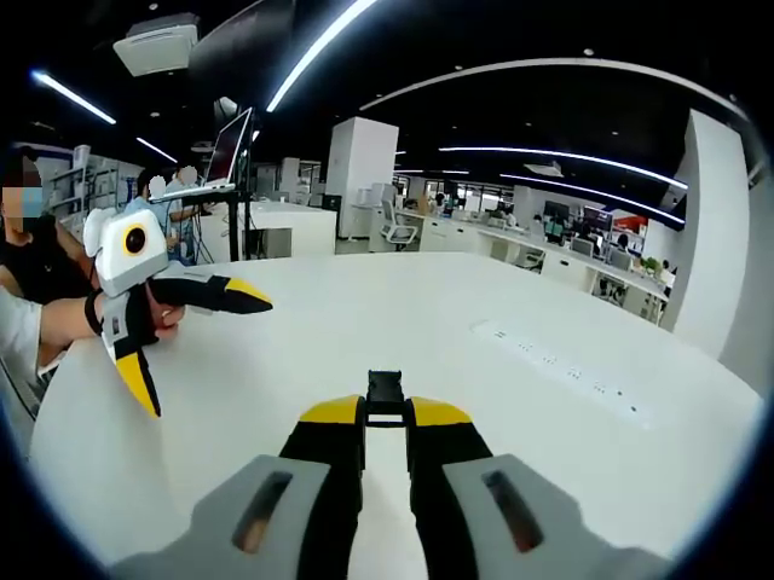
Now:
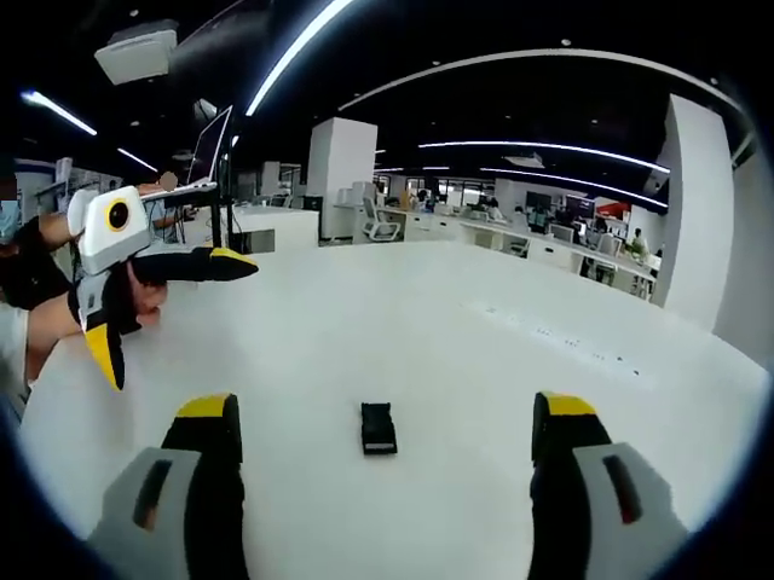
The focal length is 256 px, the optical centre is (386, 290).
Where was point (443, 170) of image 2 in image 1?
[462, 175]
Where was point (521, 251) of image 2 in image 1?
[537, 261]
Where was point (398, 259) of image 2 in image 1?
[413, 272]
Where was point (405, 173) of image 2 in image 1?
[425, 175]
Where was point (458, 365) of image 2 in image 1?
[463, 395]
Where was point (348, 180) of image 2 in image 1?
[368, 181]
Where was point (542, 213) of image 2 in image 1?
[559, 223]
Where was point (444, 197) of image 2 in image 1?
[462, 201]
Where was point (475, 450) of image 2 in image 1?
hidden
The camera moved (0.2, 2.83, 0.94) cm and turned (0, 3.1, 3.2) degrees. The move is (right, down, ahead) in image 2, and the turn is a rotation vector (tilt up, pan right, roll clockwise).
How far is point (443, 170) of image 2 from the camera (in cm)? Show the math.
Same point in image 1: (462, 175)
Lens distortion: too large to triangulate
Depth by eye ≈ 477.6 cm
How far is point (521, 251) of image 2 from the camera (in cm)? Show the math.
Same point in image 1: (537, 261)
Lens distortion: too large to triangulate
Depth by eye ≈ 260.1 cm
